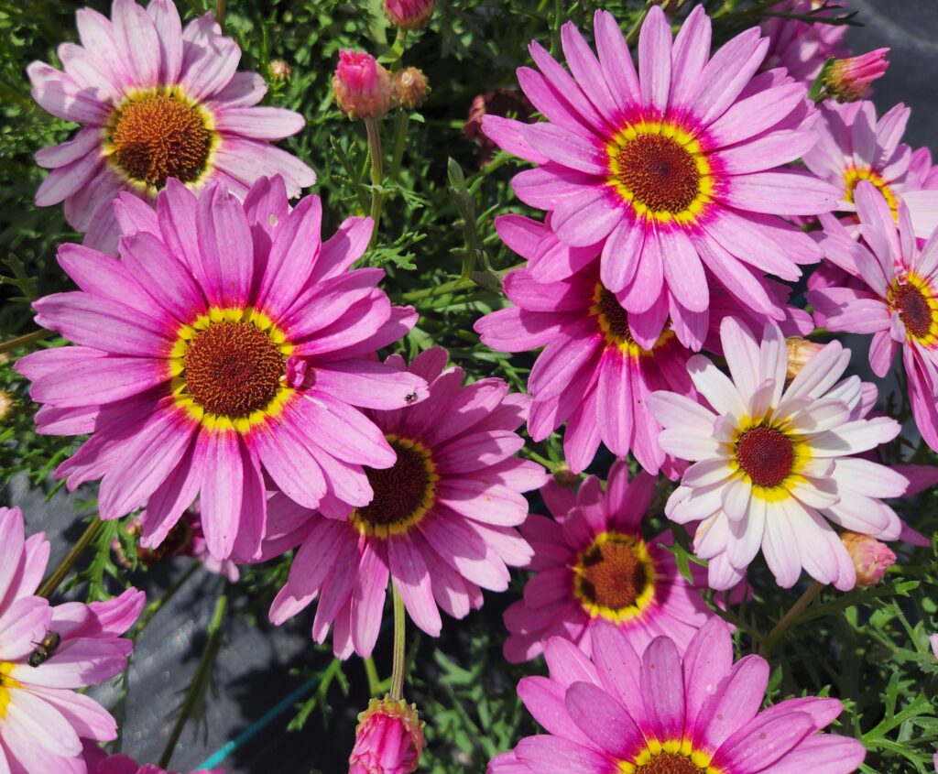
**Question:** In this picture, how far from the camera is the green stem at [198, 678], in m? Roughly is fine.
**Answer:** 0.24

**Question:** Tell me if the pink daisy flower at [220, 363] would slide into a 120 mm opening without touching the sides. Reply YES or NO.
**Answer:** YES

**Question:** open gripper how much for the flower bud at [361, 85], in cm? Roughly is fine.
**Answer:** 1

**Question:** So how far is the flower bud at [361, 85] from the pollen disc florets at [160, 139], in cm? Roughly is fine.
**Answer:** 5

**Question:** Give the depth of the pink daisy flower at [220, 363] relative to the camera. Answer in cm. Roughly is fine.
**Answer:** 19

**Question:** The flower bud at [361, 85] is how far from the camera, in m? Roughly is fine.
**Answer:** 0.19

